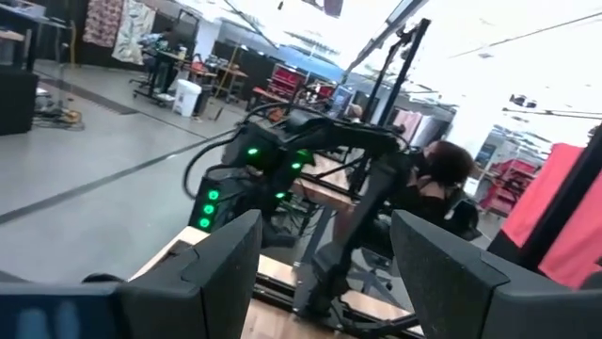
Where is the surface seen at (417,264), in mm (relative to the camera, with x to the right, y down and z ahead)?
(33, 26, 88)

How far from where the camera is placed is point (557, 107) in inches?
180.35

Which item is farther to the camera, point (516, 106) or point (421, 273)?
point (516, 106)

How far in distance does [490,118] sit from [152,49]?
5750 millimetres

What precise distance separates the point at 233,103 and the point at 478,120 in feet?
14.318

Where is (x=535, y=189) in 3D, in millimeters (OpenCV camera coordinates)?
(2504, 187, 3248)

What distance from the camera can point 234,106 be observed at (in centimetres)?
603.8

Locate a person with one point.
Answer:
[442, 179]

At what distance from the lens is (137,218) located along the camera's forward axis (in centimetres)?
230.2

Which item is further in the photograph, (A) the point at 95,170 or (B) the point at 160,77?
(B) the point at 160,77

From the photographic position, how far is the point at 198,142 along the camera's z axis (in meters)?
4.539

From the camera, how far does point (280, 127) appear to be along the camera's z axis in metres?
0.522

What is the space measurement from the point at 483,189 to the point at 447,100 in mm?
1635

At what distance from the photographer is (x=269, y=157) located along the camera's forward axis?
1.559 feet

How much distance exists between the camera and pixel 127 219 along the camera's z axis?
2240 millimetres

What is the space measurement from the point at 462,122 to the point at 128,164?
4.890 metres

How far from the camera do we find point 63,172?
8.157ft

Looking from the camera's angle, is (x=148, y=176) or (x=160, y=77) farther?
(x=160, y=77)
